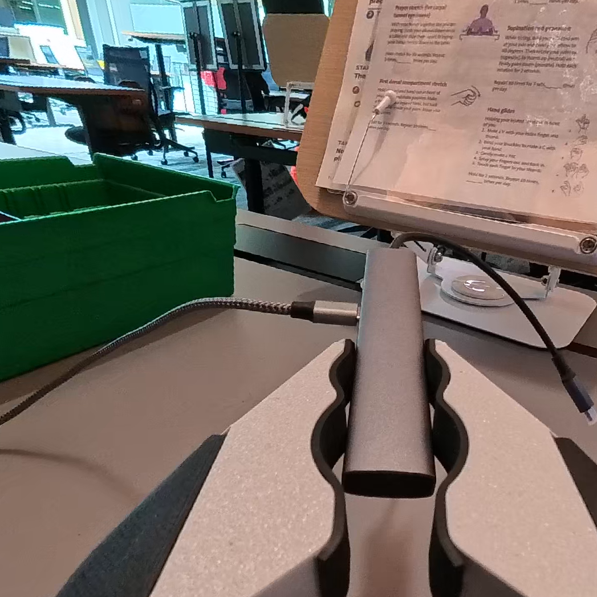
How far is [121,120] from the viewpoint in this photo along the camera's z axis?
384.2cm

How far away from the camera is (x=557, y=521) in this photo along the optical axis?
0.062 m

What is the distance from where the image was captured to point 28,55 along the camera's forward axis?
5.668 metres

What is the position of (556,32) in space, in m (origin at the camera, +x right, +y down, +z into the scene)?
(0.195, -0.193, 0.349)

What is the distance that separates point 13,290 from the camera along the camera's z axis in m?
0.337

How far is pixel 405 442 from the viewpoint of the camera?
98 mm

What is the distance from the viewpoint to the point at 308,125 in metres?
0.456

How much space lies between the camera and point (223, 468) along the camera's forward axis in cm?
8.5

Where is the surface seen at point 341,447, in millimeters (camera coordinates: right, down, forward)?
(11, 36, 104)

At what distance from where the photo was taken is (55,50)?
18.889 feet

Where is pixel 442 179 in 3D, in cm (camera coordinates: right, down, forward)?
(11.8, -9.0, 36.8)

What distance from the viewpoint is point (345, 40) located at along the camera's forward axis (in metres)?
0.448
